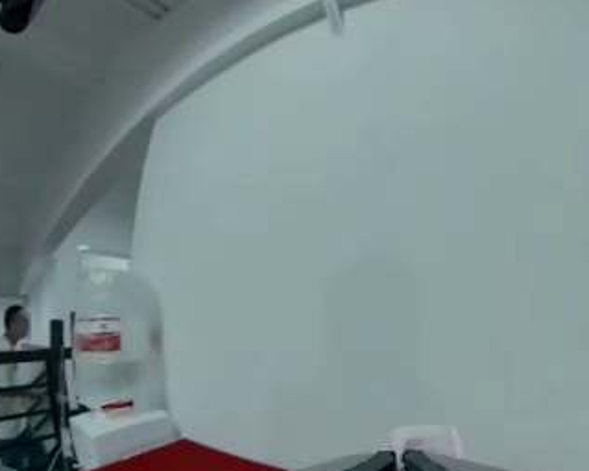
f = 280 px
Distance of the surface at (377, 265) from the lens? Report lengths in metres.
I'd estimate 0.54 m.
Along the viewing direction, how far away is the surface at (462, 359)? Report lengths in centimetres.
39 cm from the camera.
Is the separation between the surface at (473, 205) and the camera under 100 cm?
Yes
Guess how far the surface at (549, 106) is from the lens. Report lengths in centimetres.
It's about 42 cm away.
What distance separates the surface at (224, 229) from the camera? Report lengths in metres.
It's roughly 0.86 m from the lens.
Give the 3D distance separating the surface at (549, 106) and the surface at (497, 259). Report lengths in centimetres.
That's roughly 36 cm.
